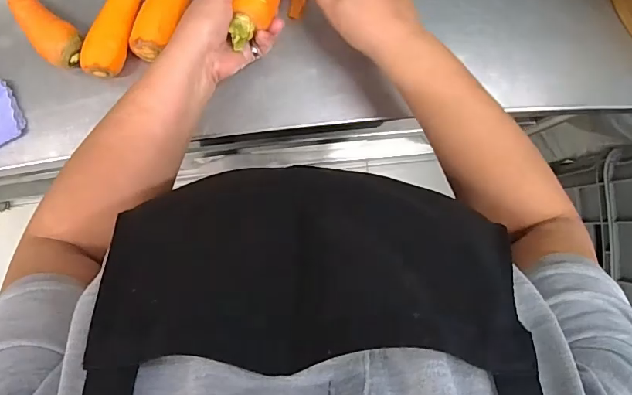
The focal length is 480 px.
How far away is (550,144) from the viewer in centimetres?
98.5

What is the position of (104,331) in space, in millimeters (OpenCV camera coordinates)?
(-91, 59, 186)

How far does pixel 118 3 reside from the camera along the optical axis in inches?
17.82

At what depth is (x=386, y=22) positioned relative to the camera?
1.284ft

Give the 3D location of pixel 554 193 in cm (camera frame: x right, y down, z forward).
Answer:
(19.8, -0.5, 35.2)

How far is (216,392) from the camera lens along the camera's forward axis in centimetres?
16.5

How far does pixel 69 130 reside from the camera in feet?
1.561

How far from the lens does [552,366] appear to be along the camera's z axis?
18.2 cm

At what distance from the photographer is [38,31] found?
0.440 meters

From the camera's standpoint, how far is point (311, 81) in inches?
19.79

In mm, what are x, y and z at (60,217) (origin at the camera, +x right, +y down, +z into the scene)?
(-189, 14, 316)

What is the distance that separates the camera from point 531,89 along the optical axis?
50.9 cm
